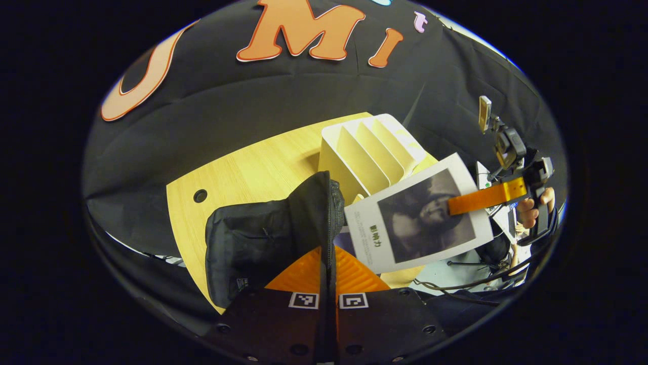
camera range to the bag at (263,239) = 35 centimeters
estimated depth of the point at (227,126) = 44 centimeters
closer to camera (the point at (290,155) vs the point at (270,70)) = The point at (270,70)
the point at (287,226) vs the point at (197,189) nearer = The point at (287,226)
